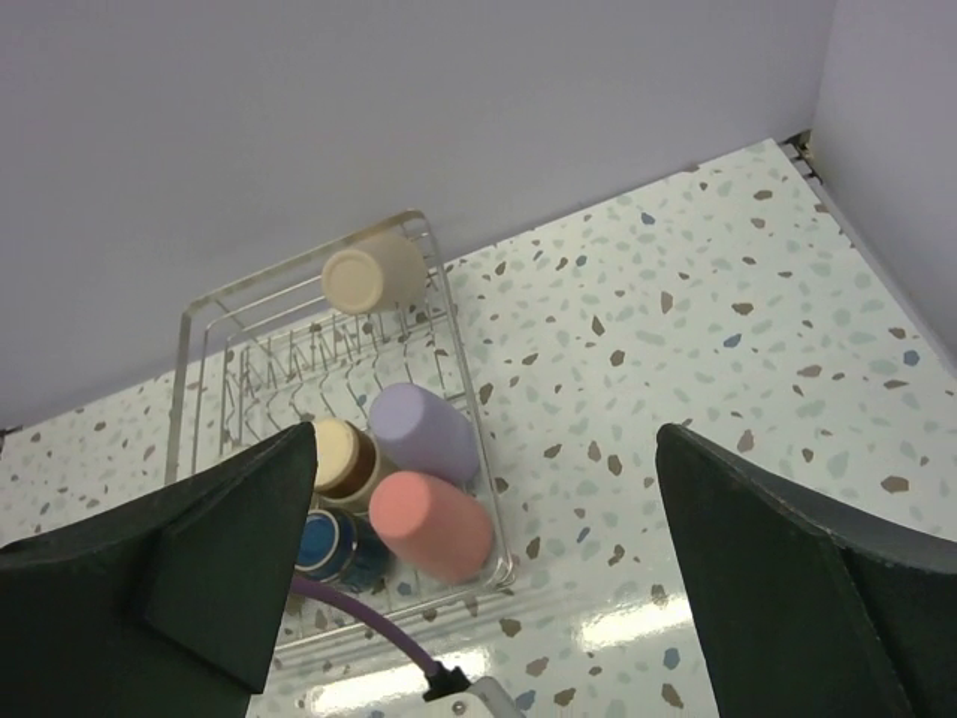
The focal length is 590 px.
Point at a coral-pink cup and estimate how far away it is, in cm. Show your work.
Position in the image: (434, 524)
Edges: (409, 561), (453, 487)
Apparent size = sqrt((453 - 409)**2 + (561 - 487)**2) = 86 px
Physical size ~ 6.6 cm
Distance from the camera = focal length * physical size / apparent size = 590 * 6.6 / 86 = 45.3 cm
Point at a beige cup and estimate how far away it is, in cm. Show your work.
Position in the image: (377, 275)
Edges: (367, 240), (381, 310)
Apparent size = sqrt((381 - 367)**2 + (310 - 240)**2) = 71 px
Physical size ~ 7.0 cm
Distance from the camera = focal length * physical size / apparent size = 590 * 7.0 / 71 = 58.2 cm
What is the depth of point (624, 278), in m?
0.64
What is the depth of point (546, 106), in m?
0.59
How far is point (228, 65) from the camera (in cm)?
50.2
